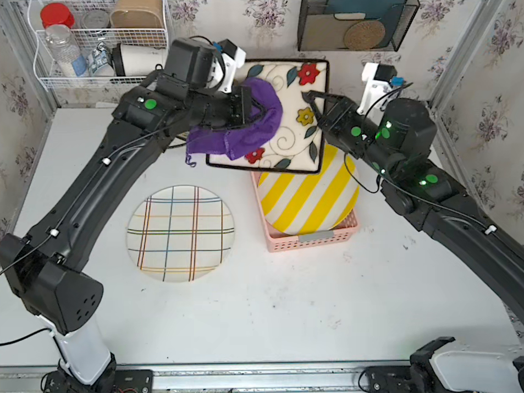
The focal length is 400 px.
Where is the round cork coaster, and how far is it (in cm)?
(362, 34), 98.7 cm
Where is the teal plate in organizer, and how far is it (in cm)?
(383, 1), 97.3 cm
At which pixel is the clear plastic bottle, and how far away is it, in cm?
(58, 37), 86.8 cm
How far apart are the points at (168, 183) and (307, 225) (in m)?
0.367
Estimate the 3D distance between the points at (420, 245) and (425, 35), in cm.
56.5
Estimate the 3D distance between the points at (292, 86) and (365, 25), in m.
0.365
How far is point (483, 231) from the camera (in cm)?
48.9
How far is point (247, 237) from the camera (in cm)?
94.9
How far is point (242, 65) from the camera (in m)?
0.675
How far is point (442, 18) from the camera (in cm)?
106.1
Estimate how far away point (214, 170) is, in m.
0.730
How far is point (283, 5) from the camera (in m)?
1.040
